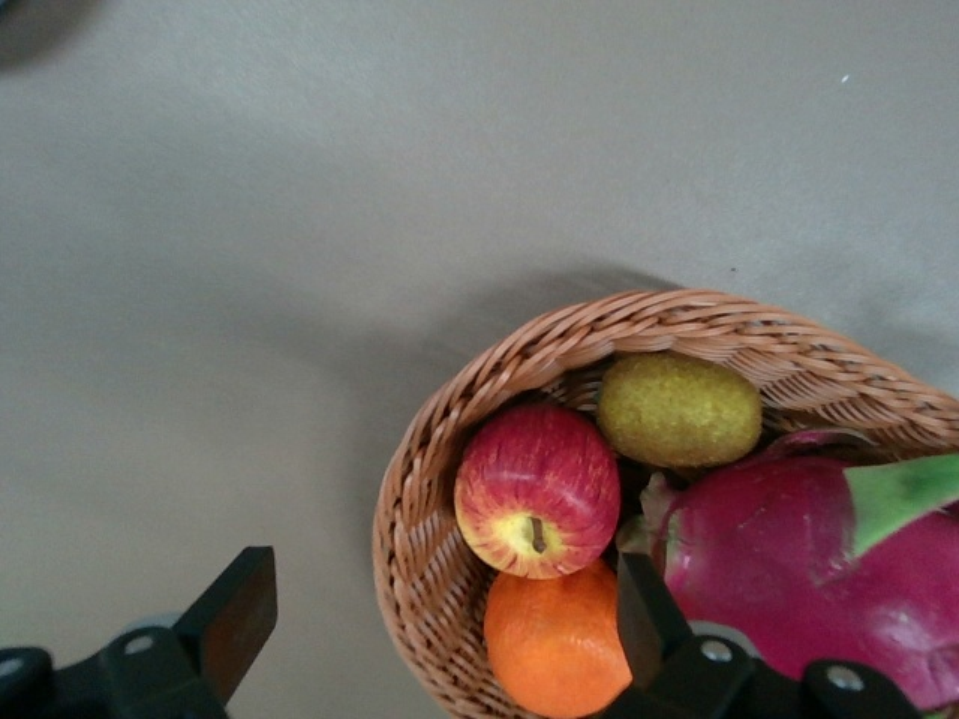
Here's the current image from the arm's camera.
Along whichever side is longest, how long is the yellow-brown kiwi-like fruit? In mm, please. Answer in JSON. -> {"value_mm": 65}
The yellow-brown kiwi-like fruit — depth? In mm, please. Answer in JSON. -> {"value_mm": 229}
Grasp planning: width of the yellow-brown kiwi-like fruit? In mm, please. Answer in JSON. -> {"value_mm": 46}
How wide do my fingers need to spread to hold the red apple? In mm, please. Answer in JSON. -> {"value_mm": 67}
